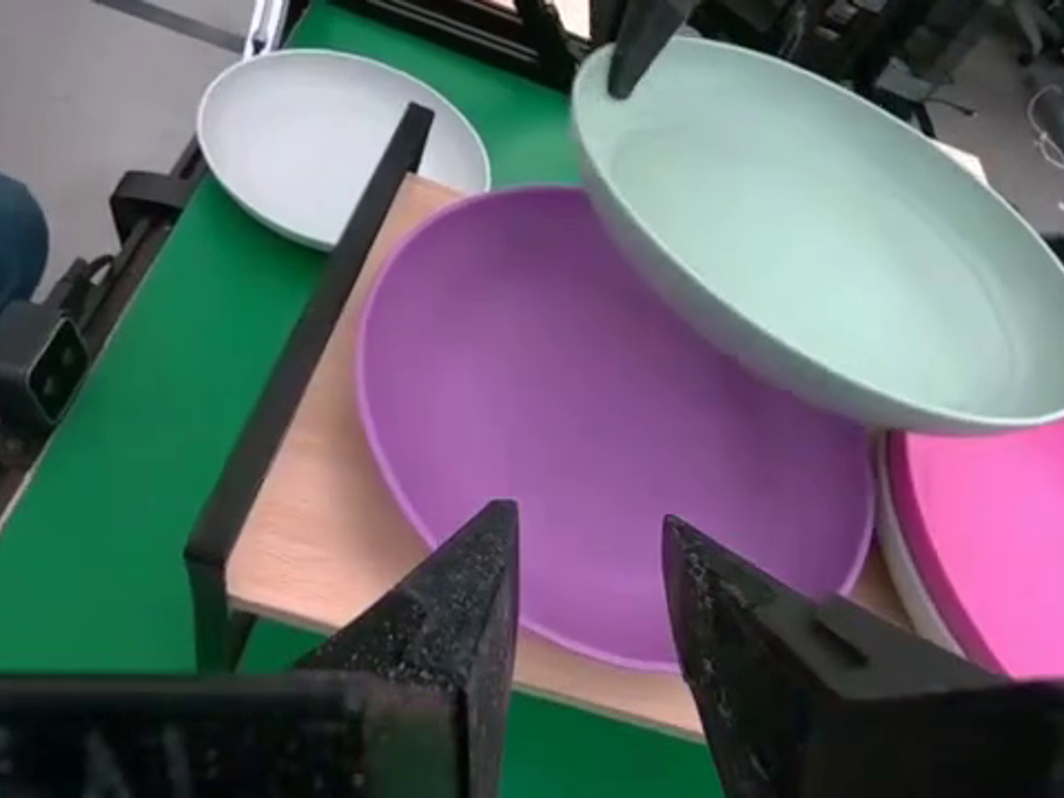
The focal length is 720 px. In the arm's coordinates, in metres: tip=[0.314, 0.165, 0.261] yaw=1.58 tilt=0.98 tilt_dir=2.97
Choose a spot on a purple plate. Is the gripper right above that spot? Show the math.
Purple plate: at (555, 400)
Where the gripper would land: (386, 765)
Gap right in the image ~ 0.038 m
Gap up in the image ~ 0.110 m
Image right, in the arm's axes = (cos(yaw), sin(yaw)) = (cos(1.58), sin(1.58)) = (-0.009, 1.000)
Image up, in the arm's axes = (-sin(yaw), cos(yaw)) = (-1.000, -0.009)
Move = gap right * image right + gap up * image up = 0.038 * (-0.009, 1.000) + 0.110 * (-1.000, -0.009) = (-0.110, 0.037) m
Goal = tip + move = (0.314, 0.165) + (-0.110, 0.037) = (0.204, 0.202) m
Length of the move = sqrt((-0.110)**2 + 0.037**2) = 0.116 m
Lined up (within 0.02 m)? 0.116 >= 0.02, so no
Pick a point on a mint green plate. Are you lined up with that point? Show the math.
Mint green plate: at (841, 256)
Where the gripper would land: (386, 765)
Gap right in the image ~ 0.134 m
Gap up in the image ~ 0.153 m
Image right, in the arm's axes = (cos(yaw), sin(yaw)) = (cos(1.58), sin(1.58)) = (-0.009, 1.000)
Image up, in the arm's axes = (-sin(yaw), cos(yaw)) = (-1.000, -0.009)
Move = gap right * image right + gap up * image up = 0.134 * (-0.009, 1.000) + 0.153 * (-1.000, -0.009) = (-0.154, 0.133) m
Goal = tip + move = (0.314, 0.165) + (-0.154, 0.133) = (0.160, 0.298) m
Length of the move = sqrt((-0.154)**2 + 0.133**2) = 0.203 m
Lined up (within 0.02 m)? 0.203 >= 0.02, so no
